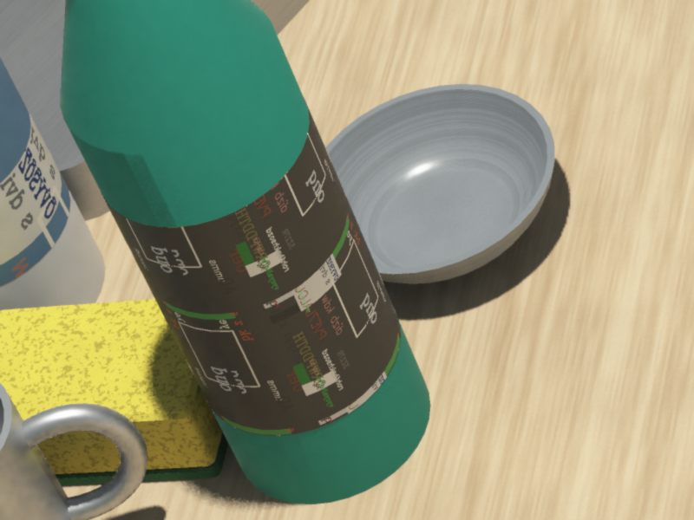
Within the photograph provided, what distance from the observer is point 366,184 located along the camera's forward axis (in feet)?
3.890

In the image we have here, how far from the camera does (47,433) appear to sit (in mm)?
1064

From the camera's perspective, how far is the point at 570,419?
1.085 m

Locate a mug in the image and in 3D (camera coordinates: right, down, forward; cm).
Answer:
(37, 478), at (-11.1, 7.8, 107.1)

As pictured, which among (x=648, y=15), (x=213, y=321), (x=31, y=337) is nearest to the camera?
(x=213, y=321)

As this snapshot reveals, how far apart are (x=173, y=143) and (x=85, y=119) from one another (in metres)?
0.032

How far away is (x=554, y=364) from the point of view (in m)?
1.106

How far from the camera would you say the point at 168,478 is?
3.679 feet

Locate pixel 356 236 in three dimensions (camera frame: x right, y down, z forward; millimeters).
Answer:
(3, -8, 1043)

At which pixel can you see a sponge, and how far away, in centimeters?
(114,376), 111.5 centimeters

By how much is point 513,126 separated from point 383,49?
105mm

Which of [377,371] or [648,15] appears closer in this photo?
[377,371]

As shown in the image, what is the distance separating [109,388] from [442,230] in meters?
0.149

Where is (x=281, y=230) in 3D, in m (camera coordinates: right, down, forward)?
(-0.022, -0.010, 1.002)

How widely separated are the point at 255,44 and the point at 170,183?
0.174 ft

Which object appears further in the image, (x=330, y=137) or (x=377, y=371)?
(x=330, y=137)

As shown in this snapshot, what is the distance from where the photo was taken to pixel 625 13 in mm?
1227

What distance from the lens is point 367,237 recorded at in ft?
3.845

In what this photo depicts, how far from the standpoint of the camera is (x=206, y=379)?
1.060 m
